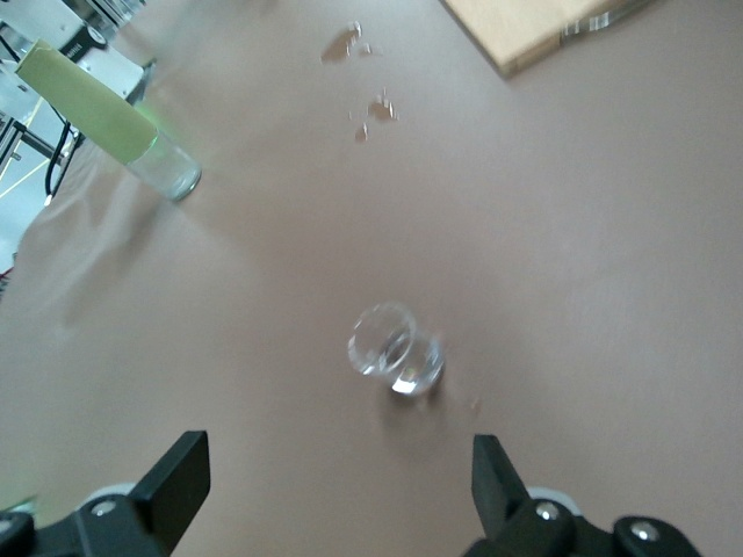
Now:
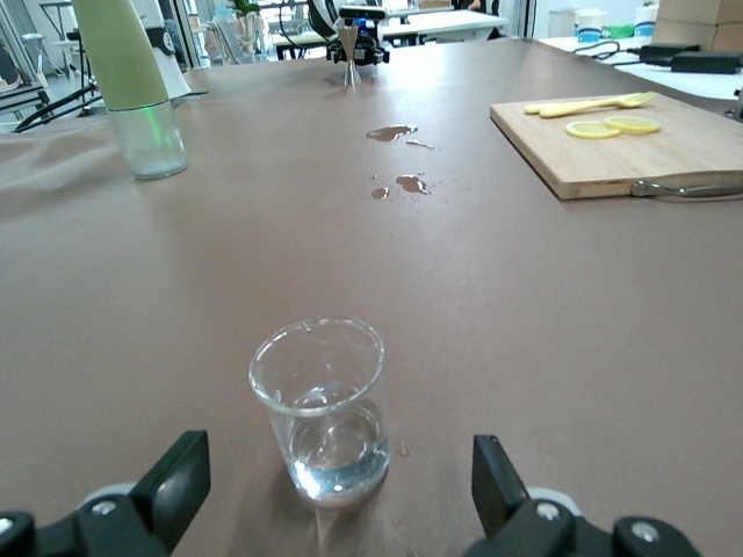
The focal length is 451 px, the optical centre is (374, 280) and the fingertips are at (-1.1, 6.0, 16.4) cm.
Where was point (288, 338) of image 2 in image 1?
[362, 326]
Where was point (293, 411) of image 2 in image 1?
[387, 369]
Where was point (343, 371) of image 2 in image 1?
[396, 323]
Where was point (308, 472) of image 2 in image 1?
[404, 382]
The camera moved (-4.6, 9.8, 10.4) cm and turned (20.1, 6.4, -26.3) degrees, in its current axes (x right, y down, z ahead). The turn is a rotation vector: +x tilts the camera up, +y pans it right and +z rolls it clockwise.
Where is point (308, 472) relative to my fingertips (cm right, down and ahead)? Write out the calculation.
In image 1: (404, 382)
Lens distortion: small
Without the rotation = (404, 382) rotated by (-20.1, -6.4, 26.3) degrees = (259, 557)
Parallax in y = 557 - 472 = 85 px
Pixels from centre = 557 - 280 = 277 px
Depth = (focal length * move down - pixels from centre * move ahead) / parallax = (451 * 9.8 - 277 * 10.4) / 85 = (4419.8 - 2880.8) / 85 = 1539 / 85 = 18.1 cm
Right of the camera = (x - centre x) * depth / focal length = (308 - 374) * 18.1 / 451 = -2.6 cm
Down from the camera = (y - centre y) * depth / focal length = (472 - 280) * 18.1 / 451 = 7.7 cm
From the fingertips = (right, down, depth) - fingertips = (-2.6, 7.7, 18.1) - (-1.1, 6.0, 16.4) = (-1.5, 1.7, 1.7) cm
If I closed now, would that point be between the fingertips? no
